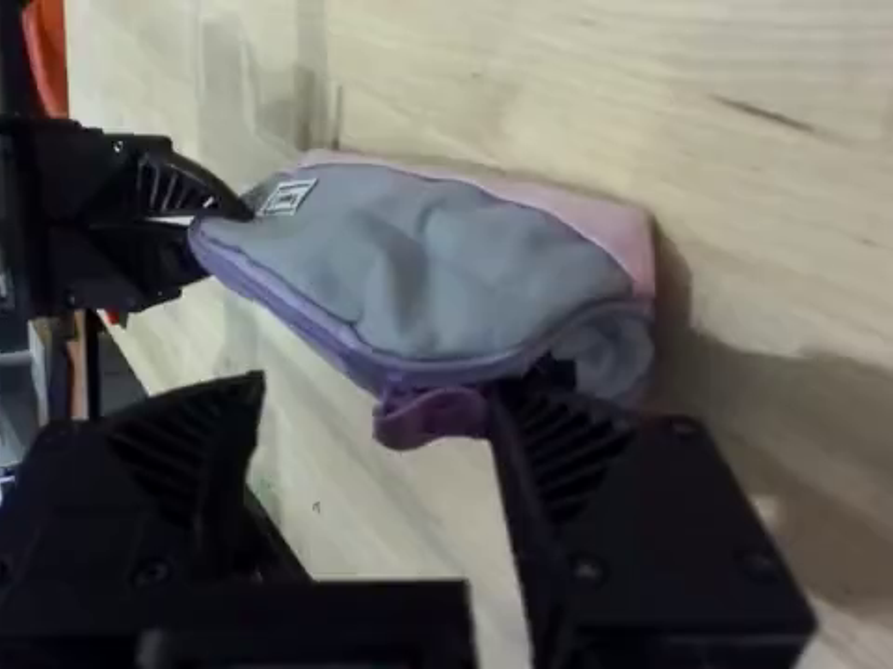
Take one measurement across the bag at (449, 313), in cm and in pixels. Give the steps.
Physical size ≈ 17.1 cm
Opposite edges: (217, 276), (652, 346)
Apparent size = √((652 − 217)² + (346 − 276)²) = 441 px
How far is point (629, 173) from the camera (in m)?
0.23
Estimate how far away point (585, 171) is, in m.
0.25
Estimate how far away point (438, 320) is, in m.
0.21
